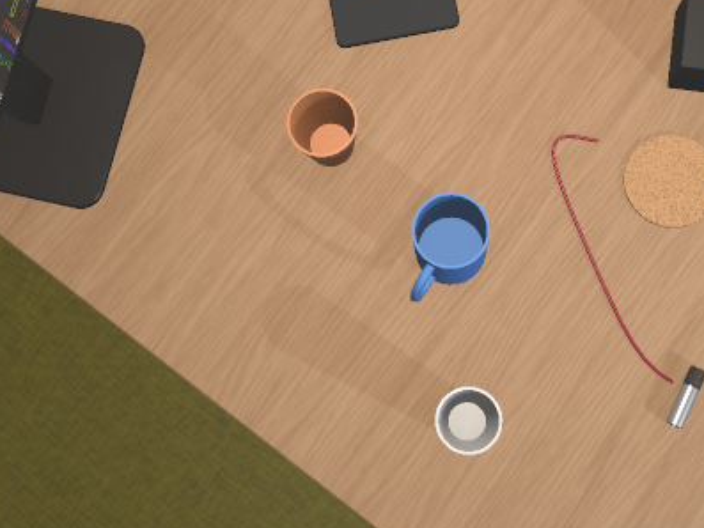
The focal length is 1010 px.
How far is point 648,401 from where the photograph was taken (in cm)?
104.9

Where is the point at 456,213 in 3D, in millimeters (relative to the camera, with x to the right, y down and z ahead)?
(112, -54, 1074)

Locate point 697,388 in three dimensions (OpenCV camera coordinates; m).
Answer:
(0.359, 0.130, 1.031)

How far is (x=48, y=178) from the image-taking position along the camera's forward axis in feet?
3.75

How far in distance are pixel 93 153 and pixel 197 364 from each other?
0.27 meters

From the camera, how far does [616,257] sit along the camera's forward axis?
1.08 meters

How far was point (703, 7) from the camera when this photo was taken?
1044mm

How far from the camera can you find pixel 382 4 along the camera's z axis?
44.93 inches

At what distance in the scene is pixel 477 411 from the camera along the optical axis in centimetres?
106.1

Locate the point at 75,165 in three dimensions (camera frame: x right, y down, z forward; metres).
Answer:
(-0.308, -0.110, 1.141)

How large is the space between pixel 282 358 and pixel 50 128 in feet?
1.22

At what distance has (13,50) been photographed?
1.04 meters

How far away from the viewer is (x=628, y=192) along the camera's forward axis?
3.555ft

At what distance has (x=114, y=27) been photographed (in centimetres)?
116.5
